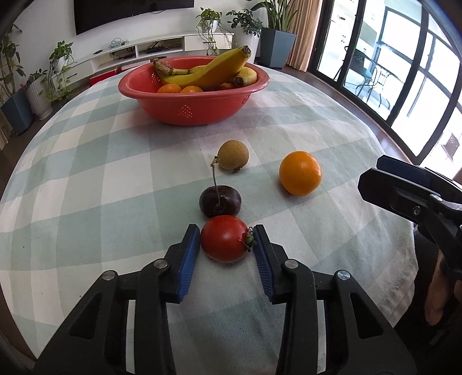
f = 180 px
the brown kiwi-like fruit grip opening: 0.028 m
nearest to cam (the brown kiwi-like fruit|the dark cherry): the dark cherry
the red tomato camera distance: 0.102 m
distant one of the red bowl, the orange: the red bowl
